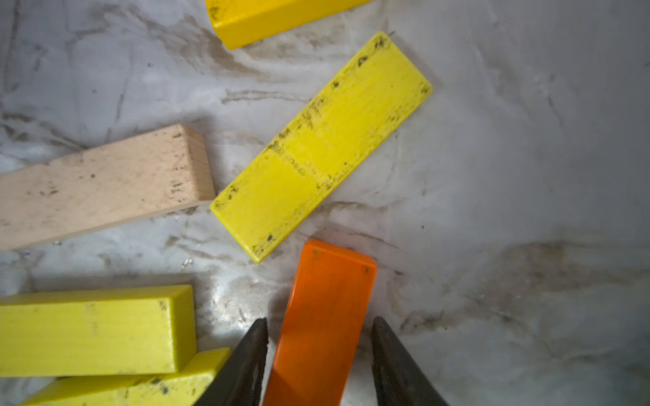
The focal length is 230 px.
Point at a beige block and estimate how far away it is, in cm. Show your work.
Pixel: (105, 183)
Edge pixels: (91, 148), (109, 225)
Size in pixels = sqrt((109 - 91)^2 + (225 - 148)^2) = 79 px
True size: about 3.0 cm
Depth = focal length * true size / size in pixels = 230 * 3.0 / 79 = 8.7 cm
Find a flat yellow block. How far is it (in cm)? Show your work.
Pixel: (320, 147)
Edge pixels: (232, 235), (408, 59)
Size in pixels = sqrt((408 - 232)^2 + (235 - 59)^2) = 249 px
True size: about 8.8 cm
Depth = focal length * true size / size in pixels = 230 * 8.8 / 249 = 8.1 cm
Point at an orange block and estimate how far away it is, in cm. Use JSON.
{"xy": [330, 281], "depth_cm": 8.4}
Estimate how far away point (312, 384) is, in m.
0.084
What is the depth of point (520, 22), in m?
0.092
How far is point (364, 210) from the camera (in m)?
0.097
